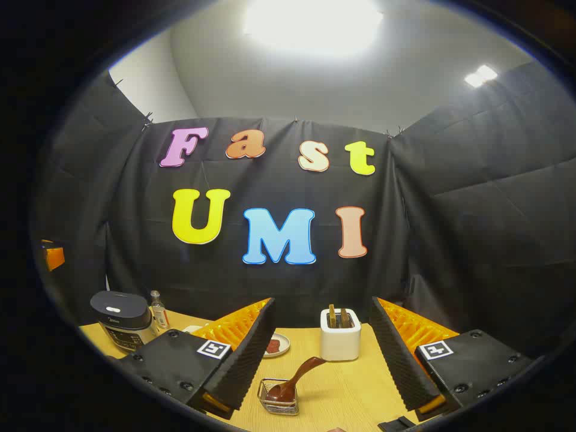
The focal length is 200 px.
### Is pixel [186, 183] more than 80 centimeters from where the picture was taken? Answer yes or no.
Yes

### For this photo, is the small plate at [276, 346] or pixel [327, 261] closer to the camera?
small plate at [276, 346]

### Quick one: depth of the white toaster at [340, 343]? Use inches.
16.8

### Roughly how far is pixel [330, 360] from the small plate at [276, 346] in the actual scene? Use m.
0.215

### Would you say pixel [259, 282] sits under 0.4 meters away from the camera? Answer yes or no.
No

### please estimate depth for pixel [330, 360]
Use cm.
42.3

